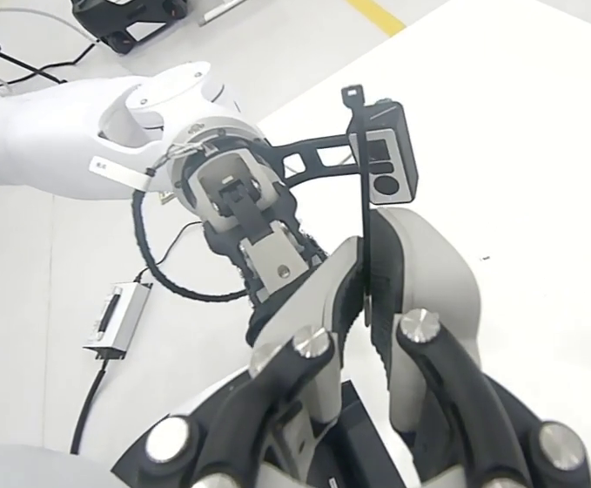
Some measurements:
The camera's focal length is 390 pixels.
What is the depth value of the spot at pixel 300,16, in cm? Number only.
221.5
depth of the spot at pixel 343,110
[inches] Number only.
26.1
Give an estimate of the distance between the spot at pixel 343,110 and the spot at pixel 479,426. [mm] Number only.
657
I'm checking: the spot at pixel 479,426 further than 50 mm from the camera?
Yes
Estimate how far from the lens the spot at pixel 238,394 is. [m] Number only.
0.079
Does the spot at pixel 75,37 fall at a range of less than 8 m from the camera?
Yes
